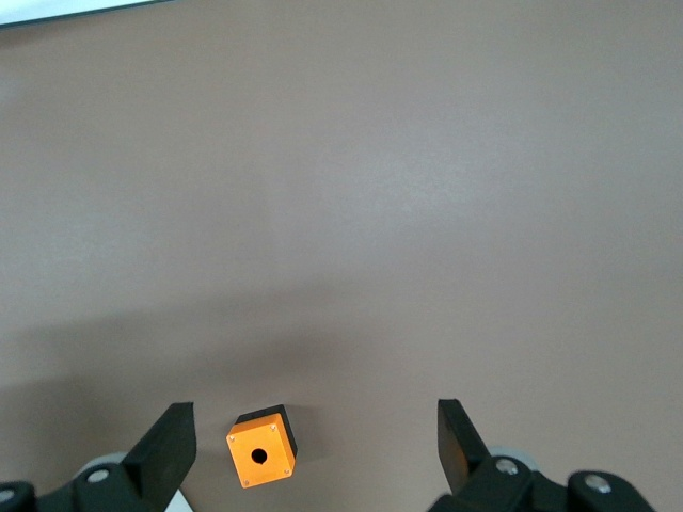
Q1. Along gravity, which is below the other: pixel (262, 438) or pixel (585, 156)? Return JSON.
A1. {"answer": "pixel (585, 156)"}

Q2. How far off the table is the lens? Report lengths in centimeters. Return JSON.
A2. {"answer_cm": 58.8}

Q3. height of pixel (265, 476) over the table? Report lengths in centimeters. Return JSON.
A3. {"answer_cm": 6.0}

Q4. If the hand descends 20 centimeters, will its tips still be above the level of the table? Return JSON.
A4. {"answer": true}

